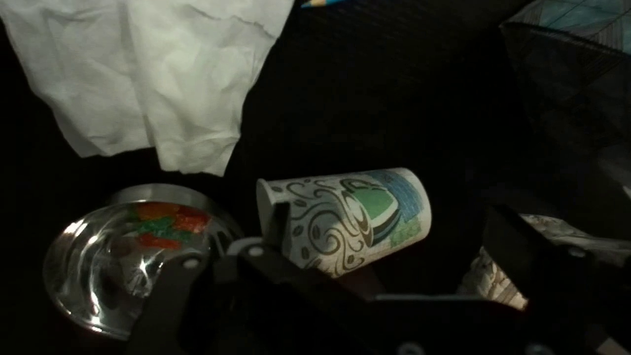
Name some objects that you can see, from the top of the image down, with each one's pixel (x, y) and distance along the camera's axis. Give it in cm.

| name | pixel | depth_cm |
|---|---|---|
| blue patterned box | [571, 59] | 21.5 |
| white paper towel | [175, 77] | 20.8 |
| paper cup | [338, 225] | 22.1 |
| shiny metal bowl | [100, 271] | 23.0 |
| crumpled plastic wrapper | [485, 278] | 37.7 |

